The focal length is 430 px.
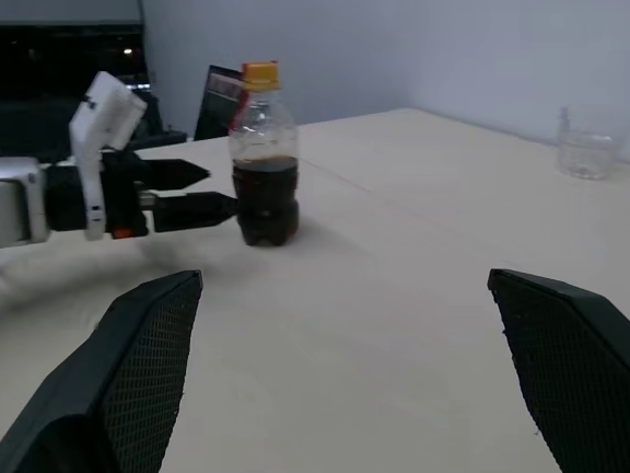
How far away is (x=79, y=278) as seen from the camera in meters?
0.376

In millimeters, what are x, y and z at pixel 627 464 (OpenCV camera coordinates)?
(44, 32, 62)

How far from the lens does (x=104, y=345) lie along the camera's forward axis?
64 mm

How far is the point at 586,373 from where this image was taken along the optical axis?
0.229 feet

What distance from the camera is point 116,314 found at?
0.233 feet

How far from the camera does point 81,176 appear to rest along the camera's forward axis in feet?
1.035

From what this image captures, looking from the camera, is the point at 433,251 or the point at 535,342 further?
the point at 433,251

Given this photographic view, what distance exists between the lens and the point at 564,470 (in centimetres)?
7.5

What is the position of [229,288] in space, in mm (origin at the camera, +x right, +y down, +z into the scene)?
(-74, 44, 368)

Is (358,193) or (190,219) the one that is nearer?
(190,219)

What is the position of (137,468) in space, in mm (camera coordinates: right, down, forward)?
(-27, 36, 65)

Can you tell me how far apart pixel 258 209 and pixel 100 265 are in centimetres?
15.6

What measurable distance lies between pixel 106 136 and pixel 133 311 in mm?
289

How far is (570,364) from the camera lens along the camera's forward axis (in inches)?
2.91

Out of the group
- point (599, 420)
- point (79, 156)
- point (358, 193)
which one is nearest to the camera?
point (599, 420)

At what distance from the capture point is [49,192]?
310 mm

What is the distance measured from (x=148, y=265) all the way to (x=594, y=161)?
1.951ft

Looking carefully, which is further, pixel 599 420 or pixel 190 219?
pixel 190 219

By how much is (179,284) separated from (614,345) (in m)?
0.076

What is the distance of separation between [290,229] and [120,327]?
36.2 centimetres

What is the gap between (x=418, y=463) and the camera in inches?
9.04

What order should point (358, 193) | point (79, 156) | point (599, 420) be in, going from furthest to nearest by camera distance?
point (358, 193)
point (79, 156)
point (599, 420)

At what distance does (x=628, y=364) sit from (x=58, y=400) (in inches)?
3.11
